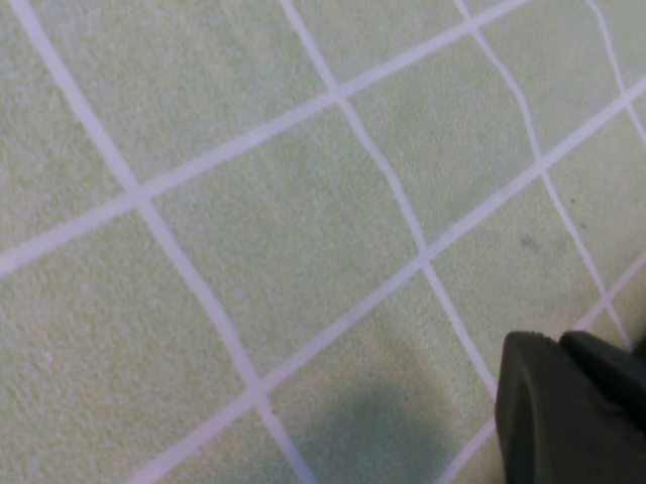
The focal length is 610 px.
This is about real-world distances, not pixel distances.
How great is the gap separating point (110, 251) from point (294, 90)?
0.048m

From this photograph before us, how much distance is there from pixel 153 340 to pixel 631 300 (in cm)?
12.8

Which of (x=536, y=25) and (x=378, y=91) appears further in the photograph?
(x=536, y=25)

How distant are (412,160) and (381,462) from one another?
0.204ft

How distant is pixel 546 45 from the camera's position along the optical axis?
0.529 feet

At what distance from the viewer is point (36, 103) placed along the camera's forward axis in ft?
0.314

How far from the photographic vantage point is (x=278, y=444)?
0.107 meters

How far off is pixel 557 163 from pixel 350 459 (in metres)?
0.093

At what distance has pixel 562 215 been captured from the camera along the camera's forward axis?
6.12 inches

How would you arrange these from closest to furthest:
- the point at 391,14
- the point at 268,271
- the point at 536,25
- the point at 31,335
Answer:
the point at 31,335
the point at 268,271
the point at 391,14
the point at 536,25

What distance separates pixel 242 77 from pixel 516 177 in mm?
72

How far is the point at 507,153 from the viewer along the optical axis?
0.147 m

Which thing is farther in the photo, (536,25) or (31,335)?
(536,25)

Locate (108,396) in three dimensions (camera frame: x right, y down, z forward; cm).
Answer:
(-3.2, 2.2, 9.3)

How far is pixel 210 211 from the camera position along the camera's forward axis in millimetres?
106

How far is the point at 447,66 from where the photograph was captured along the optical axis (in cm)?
14.1

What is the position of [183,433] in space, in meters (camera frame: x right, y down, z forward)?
(-0.022, 0.030, 0.099)

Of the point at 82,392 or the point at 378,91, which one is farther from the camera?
the point at 378,91

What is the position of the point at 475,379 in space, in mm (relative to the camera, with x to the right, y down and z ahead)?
(34, 28, 133)

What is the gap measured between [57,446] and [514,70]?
130mm

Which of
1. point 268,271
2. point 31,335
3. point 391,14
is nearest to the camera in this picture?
point 31,335

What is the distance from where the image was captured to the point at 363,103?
12.7 centimetres

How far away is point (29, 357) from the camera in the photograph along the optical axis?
0.089 metres
